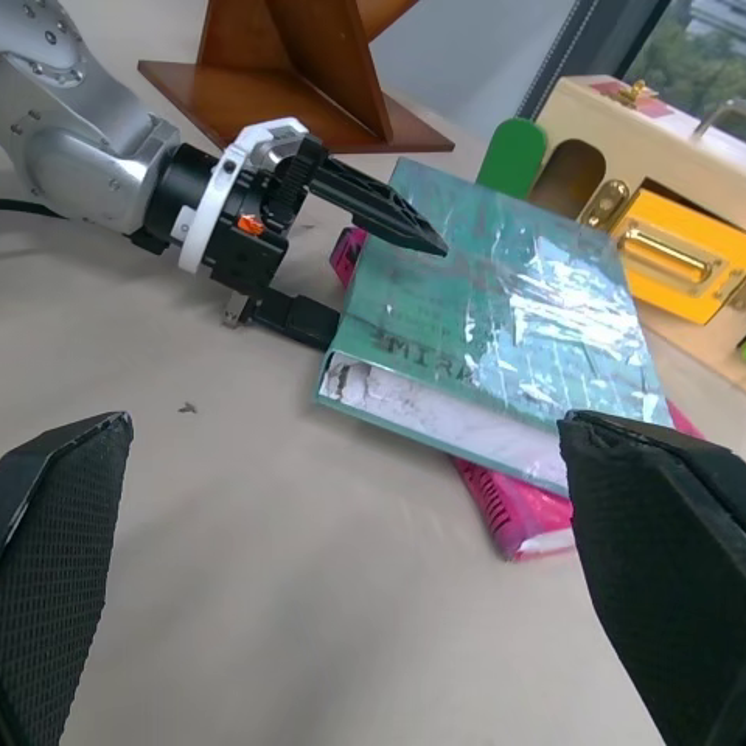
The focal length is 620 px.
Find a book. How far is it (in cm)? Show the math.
Position in the image: (465, 350)
Edges: (353, 277), (662, 395)
Size in pixels = √((662 − 353)² + (395 − 277)²) = 331 px
Physical size ≈ 15.8 cm
Depth = focal length × physical size ÷ size in pixels = 620 × 15.8 ÷ 331 = 29.6 cm
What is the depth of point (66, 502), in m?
0.077
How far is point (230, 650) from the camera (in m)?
0.195
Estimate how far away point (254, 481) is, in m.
0.251
